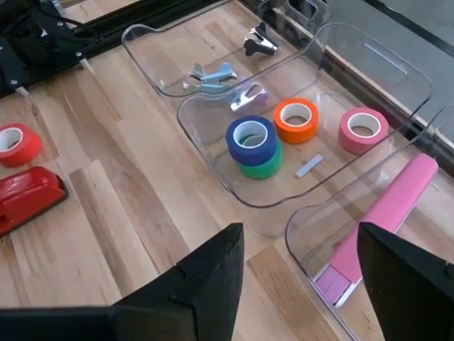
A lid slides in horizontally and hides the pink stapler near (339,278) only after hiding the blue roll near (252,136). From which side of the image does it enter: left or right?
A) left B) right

A)

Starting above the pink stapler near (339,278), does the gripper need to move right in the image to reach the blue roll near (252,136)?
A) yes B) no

B)

